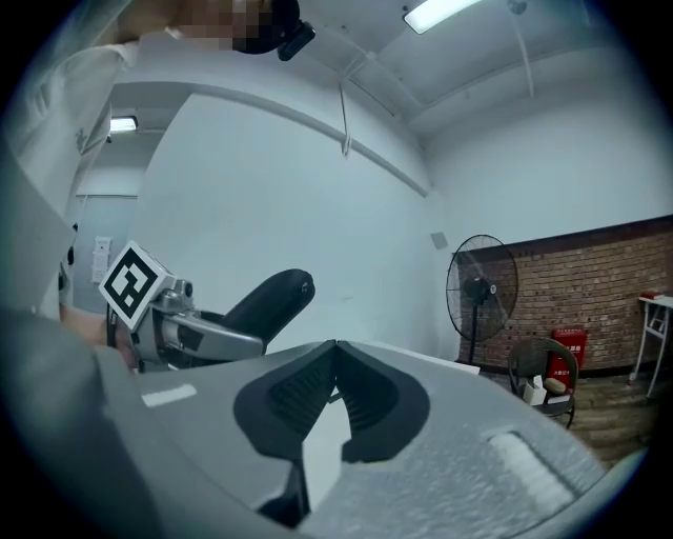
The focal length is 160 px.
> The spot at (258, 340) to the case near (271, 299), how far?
46 millimetres
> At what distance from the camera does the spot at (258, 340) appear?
147 millimetres
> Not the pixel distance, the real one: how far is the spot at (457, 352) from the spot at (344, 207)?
1895 millimetres
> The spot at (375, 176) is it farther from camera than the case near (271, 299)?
yes
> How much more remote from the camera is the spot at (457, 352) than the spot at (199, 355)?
1271 millimetres
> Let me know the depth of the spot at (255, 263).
594 millimetres
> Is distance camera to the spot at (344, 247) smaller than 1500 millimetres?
yes
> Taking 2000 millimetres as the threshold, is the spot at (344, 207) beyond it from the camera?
no
